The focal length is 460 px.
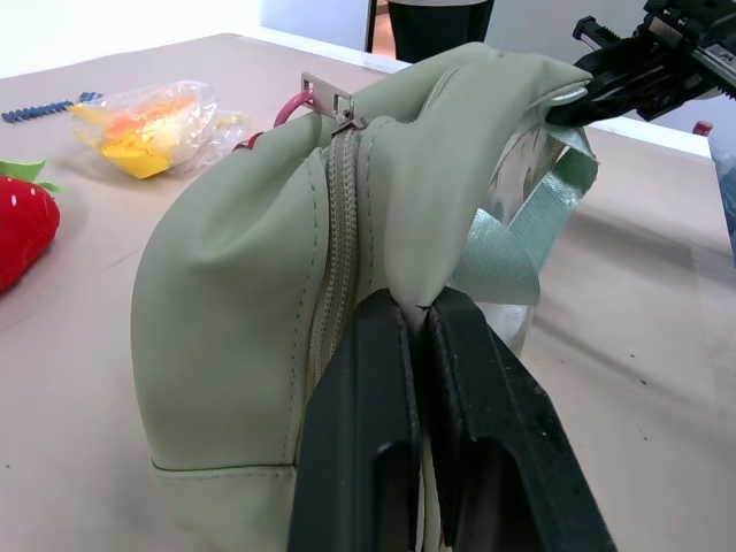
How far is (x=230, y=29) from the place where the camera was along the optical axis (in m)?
0.792

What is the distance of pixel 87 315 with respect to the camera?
0.827 feet

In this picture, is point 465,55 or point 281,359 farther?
point 465,55

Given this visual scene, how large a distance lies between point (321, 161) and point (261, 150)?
2.3 cm

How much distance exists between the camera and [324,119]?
122 millimetres

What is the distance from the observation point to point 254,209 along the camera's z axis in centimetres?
10.8

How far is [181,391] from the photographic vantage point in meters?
0.108

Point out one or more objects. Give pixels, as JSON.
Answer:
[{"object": "metal ring", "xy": [324, 89]}]

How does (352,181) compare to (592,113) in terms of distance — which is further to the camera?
(592,113)

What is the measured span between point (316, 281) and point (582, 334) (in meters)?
0.232

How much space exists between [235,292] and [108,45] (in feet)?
2.221

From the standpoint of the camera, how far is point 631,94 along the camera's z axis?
0.232 m

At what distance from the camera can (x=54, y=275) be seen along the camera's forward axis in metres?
0.273

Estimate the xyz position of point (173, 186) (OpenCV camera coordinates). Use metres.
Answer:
(-0.160, -0.072, 0.363)

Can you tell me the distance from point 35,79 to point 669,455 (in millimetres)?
696

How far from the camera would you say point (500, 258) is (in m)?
0.117

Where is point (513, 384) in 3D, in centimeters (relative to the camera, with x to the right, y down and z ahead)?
(2.1, 1.6, 6.5)

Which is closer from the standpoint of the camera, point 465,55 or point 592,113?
point 465,55
